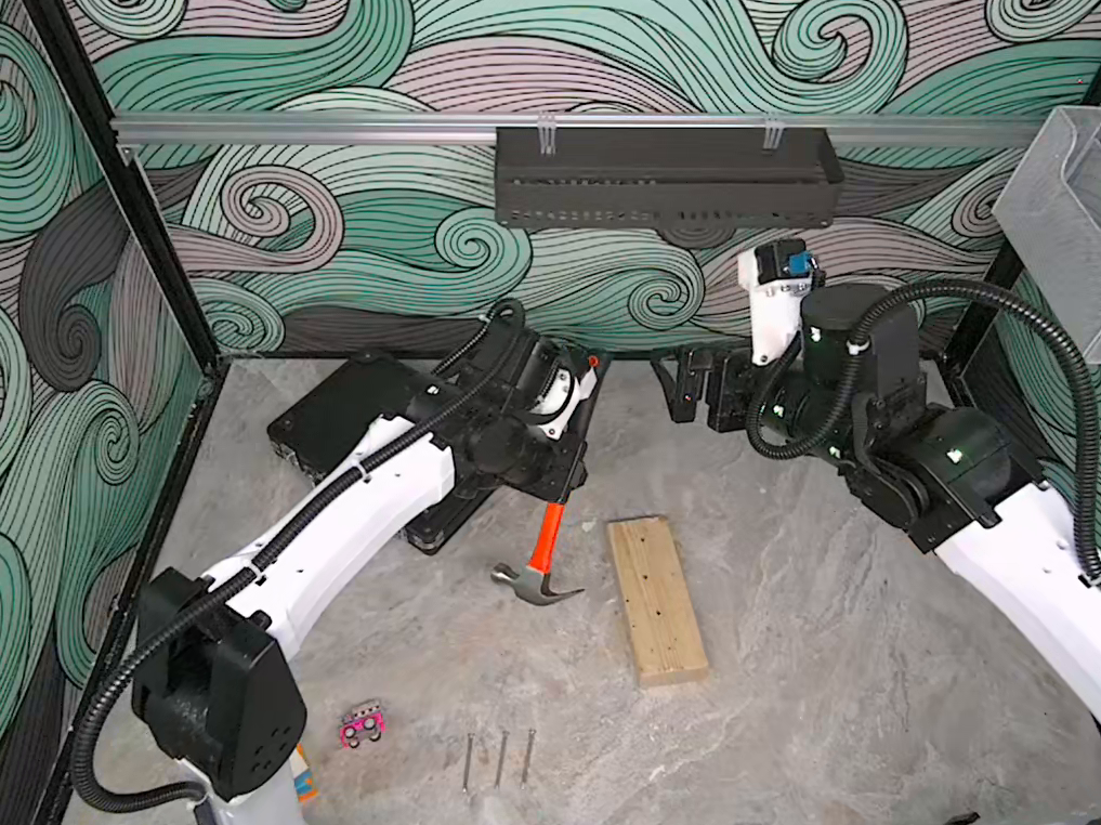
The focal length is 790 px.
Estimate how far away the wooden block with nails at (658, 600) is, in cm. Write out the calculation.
Endpoints: (640, 518), (676, 683)
True size ≈ 20.4 cm
Size in pixels = √((676 - 640)² + (683 - 518)²) = 169 px
Distance = focal length × true size / size in pixels = 790 × 20.4 / 169 = 95.4 cm
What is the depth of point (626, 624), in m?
0.915
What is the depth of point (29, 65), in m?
0.857
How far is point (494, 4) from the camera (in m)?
0.882
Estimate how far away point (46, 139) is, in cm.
88.5
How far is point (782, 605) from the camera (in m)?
0.963
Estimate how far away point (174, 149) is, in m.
1.013
